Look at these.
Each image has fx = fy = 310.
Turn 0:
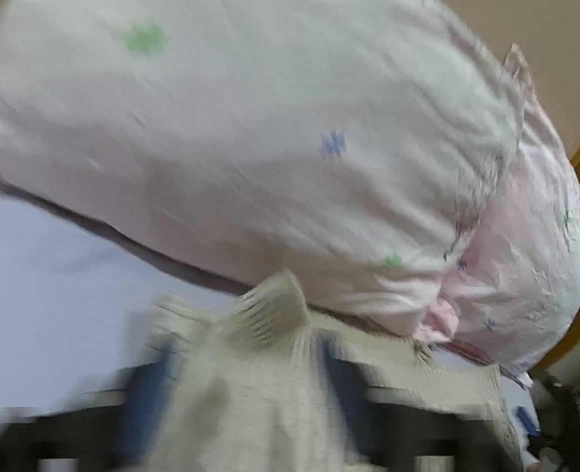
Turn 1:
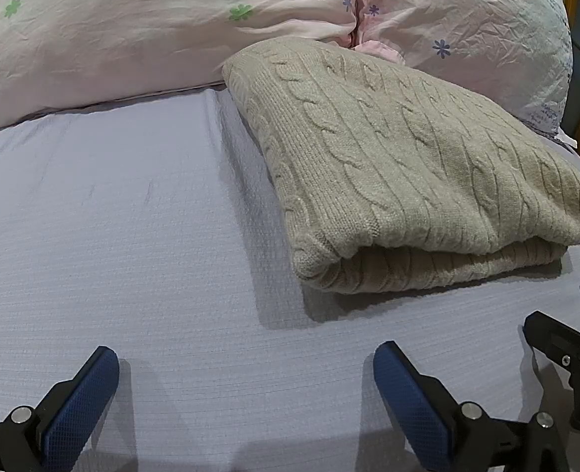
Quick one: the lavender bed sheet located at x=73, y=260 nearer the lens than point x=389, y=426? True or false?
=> false
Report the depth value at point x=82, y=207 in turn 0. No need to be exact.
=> approx. 0.19 m
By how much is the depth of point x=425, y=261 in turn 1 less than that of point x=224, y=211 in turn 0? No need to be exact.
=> 0.05 m
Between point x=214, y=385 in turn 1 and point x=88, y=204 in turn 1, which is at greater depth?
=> point x=88, y=204 in turn 1
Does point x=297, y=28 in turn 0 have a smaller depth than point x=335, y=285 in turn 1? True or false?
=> false
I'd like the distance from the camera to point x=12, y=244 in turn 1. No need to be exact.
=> approx. 0.15 m
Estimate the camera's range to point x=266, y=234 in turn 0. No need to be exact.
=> approx. 0.22 m
